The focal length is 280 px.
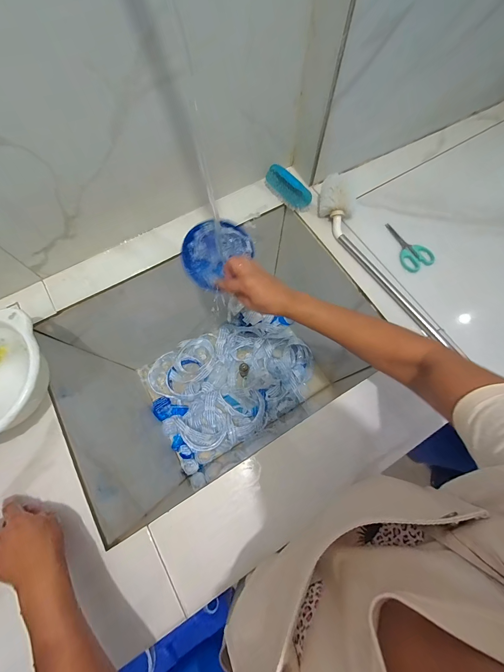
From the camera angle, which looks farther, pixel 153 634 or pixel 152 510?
pixel 152 510

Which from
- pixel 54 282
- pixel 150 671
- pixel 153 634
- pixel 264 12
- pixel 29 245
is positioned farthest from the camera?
pixel 150 671

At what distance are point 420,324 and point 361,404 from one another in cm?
18.9

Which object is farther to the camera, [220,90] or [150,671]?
[150,671]

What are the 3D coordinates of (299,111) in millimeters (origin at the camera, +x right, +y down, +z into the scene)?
(92, -434, 535)

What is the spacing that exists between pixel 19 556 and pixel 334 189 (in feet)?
2.387

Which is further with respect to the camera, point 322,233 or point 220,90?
point 322,233

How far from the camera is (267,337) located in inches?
36.03

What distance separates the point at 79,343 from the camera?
25.19 inches

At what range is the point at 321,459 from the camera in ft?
1.539

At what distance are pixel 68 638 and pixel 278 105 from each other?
80.7 centimetres

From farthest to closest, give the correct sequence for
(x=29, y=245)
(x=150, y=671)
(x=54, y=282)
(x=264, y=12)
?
(x=150, y=671), (x=54, y=282), (x=29, y=245), (x=264, y=12)

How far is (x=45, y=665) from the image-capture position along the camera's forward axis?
0.913 ft

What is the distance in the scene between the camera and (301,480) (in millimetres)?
456

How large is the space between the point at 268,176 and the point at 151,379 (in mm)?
671

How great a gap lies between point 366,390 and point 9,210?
2.095ft

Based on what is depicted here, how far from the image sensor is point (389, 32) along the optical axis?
1.454 feet

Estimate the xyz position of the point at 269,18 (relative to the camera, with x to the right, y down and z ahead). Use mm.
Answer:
(27, -477, 416)

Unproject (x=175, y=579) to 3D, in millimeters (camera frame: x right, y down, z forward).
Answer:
(-108, 344, 392)

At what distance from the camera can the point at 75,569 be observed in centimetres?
37.7

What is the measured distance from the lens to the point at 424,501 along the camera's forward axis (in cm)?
24.2

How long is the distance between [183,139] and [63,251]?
0.993 ft

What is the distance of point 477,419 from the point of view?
9.31 inches
